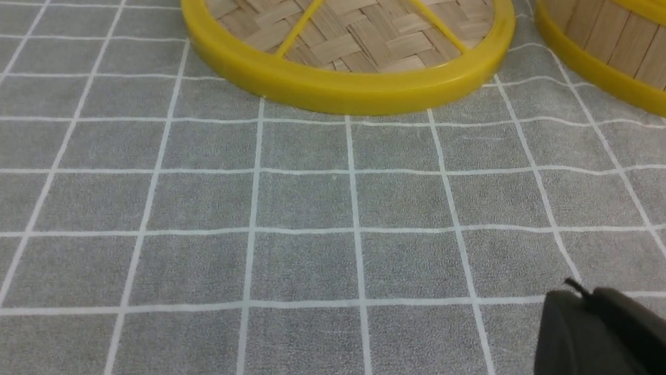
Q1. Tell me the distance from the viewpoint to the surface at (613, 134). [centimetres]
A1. From the viewpoint of this photo, the surface at (613, 134) is 31.3 centimeters away.

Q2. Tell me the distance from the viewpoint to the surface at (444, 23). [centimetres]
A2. From the viewpoint of this photo, the surface at (444, 23) is 34.3 centimeters away.

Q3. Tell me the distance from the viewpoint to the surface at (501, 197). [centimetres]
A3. From the viewpoint of this photo, the surface at (501, 197) is 27.5 centimeters away.

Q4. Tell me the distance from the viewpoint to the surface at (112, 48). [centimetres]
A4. From the viewpoint of this photo, the surface at (112, 48) is 34.2 centimeters away.

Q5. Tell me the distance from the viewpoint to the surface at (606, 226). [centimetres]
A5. From the viewpoint of this photo, the surface at (606, 226) is 26.4 centimeters away.

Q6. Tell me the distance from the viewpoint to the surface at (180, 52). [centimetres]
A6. From the viewpoint of this photo, the surface at (180, 52) is 34.4 centimeters away.

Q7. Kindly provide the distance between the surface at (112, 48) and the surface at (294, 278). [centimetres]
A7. The straight-line distance between the surface at (112, 48) and the surface at (294, 278) is 19.5 centimeters.

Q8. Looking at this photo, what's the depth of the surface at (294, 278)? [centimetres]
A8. From the viewpoint of this photo, the surface at (294, 278) is 23.4 centimeters away.

